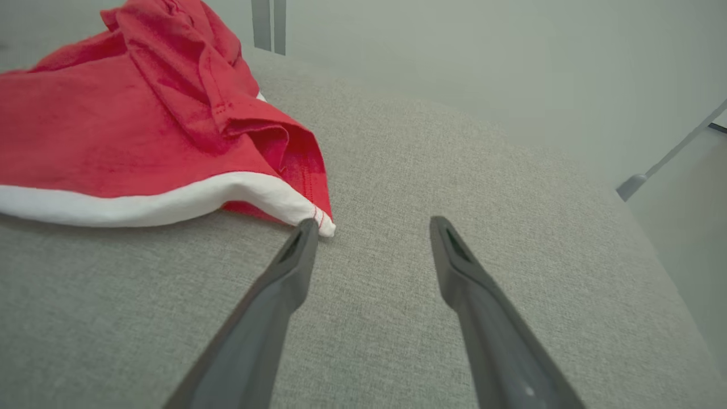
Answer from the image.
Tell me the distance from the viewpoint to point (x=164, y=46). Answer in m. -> 0.186m.
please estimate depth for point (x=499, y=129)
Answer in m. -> 0.376m.
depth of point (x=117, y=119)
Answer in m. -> 0.167m.
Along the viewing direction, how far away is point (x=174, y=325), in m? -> 0.141m.
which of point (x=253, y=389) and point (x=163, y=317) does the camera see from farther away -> Point (x=163, y=317).
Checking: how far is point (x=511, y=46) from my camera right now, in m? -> 0.568m.
